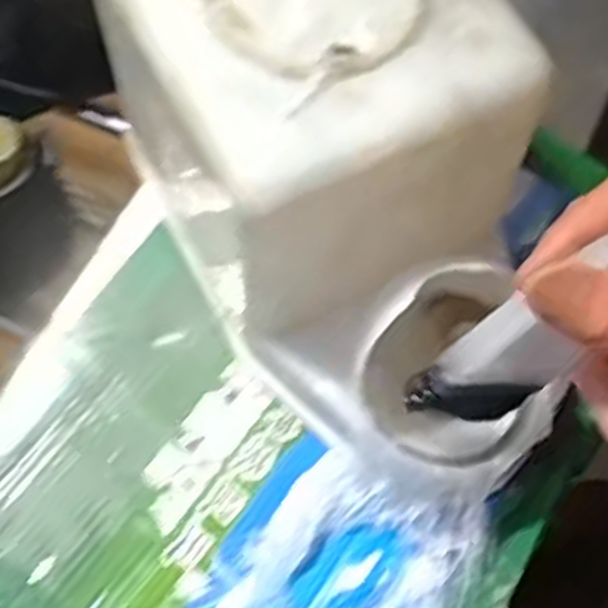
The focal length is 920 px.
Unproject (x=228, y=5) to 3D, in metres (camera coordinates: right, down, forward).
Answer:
(-0.027, -0.108, 0.334)

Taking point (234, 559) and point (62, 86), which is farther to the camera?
point (62, 86)

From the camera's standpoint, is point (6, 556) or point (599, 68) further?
point (599, 68)

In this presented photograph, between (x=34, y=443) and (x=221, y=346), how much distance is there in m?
0.10

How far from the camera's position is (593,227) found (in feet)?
1.00

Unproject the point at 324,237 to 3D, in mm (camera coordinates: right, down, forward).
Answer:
(8, -25, 343)

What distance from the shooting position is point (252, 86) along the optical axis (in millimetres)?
325

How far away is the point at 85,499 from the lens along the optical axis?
1.397 feet

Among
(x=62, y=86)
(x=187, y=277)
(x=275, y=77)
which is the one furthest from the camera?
(x=62, y=86)

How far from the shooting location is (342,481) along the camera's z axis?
42.3cm

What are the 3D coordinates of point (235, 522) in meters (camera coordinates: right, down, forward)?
(-0.031, 0.101, 0.425)

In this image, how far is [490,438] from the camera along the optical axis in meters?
0.40

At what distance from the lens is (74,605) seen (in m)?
0.41

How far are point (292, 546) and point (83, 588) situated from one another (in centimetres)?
9.4

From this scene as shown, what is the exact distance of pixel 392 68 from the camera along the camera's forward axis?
1.045 feet

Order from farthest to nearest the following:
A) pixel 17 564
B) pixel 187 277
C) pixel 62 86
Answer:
pixel 62 86 > pixel 187 277 > pixel 17 564

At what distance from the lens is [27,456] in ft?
1.42

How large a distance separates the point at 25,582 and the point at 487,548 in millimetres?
204

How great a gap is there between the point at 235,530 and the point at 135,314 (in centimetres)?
11.7

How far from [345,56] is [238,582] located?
9.24 inches

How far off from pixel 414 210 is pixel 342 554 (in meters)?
0.16

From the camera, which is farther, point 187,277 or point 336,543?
point 187,277

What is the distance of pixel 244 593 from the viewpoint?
1.350ft
